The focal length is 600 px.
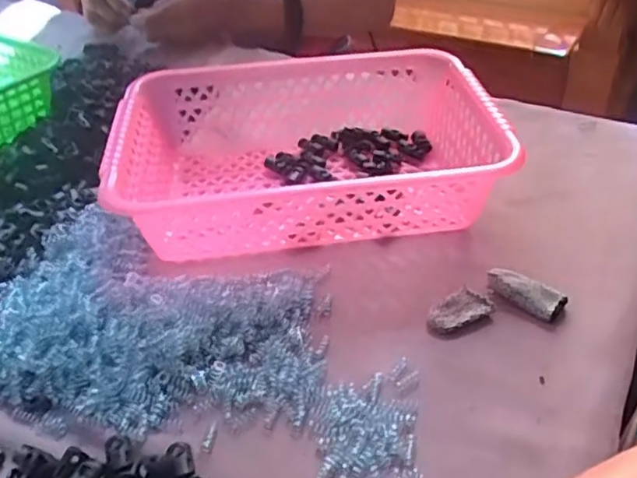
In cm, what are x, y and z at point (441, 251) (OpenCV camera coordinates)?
(9.7, 1.0, 47.3)

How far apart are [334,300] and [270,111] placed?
248mm

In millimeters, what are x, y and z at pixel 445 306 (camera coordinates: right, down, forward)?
(89, 47, 419)

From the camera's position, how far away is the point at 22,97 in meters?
0.61

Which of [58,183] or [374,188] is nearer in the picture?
[374,188]

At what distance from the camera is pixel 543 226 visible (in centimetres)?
49.5

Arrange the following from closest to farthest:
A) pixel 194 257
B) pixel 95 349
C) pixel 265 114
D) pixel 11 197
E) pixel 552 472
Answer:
pixel 552 472 → pixel 95 349 → pixel 194 257 → pixel 11 197 → pixel 265 114

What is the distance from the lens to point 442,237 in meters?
0.48

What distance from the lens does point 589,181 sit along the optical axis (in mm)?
532

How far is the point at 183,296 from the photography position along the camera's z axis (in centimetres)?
41.1

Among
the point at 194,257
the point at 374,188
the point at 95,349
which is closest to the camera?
the point at 95,349

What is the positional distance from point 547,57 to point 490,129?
106.4 centimetres

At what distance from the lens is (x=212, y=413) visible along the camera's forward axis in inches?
14.20

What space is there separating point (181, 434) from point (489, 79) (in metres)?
1.43

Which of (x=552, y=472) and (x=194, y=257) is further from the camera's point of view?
(x=194, y=257)

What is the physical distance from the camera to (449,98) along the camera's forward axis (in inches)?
22.17

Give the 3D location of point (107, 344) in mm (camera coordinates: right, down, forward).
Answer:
(-134, 67, 381)

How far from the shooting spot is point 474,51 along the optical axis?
1462 mm

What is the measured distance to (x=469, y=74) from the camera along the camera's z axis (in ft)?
1.79

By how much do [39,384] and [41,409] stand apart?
16 millimetres

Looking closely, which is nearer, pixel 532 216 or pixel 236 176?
pixel 532 216

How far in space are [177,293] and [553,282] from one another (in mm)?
266

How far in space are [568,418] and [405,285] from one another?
0.479 feet
